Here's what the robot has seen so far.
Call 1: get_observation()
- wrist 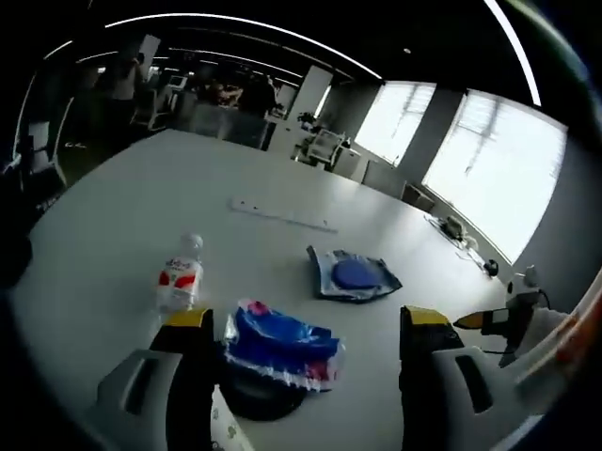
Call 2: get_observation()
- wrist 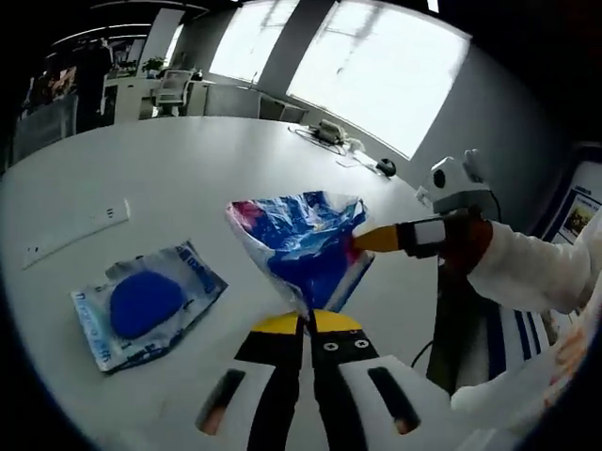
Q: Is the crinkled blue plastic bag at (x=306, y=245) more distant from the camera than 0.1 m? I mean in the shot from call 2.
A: yep
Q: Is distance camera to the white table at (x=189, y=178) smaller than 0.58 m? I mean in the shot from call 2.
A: yep
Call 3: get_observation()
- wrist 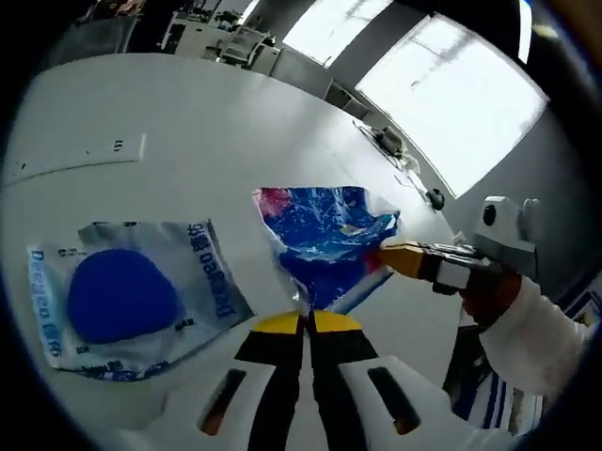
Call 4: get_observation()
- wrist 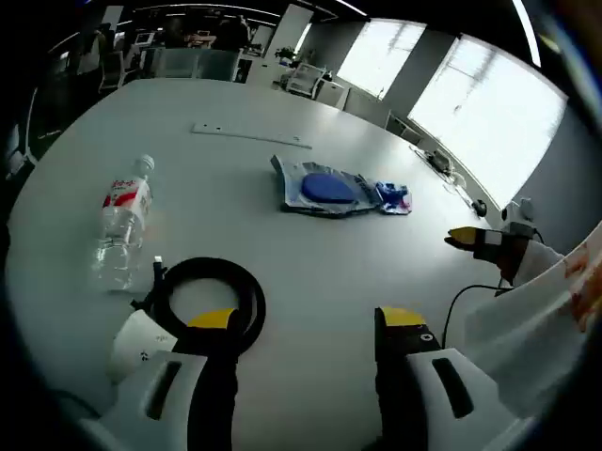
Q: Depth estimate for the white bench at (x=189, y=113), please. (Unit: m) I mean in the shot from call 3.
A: 0.265
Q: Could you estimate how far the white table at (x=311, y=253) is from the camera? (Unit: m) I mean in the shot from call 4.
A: 0.256
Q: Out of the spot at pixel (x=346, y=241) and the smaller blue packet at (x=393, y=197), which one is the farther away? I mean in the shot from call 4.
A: smaller blue packet at (x=393, y=197)
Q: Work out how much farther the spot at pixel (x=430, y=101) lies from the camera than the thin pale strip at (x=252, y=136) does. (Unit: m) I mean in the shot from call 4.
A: 1.473
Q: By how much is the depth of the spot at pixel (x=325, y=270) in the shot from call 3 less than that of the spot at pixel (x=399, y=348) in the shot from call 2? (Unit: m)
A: 0.131
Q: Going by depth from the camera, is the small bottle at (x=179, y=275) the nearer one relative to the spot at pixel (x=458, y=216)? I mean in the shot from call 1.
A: yep
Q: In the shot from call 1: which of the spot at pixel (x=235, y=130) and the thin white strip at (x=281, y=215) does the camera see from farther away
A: spot at pixel (x=235, y=130)
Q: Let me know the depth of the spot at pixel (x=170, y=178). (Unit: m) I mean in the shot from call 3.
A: 0.187
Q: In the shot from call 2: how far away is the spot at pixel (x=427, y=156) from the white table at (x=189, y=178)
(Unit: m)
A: 1.972
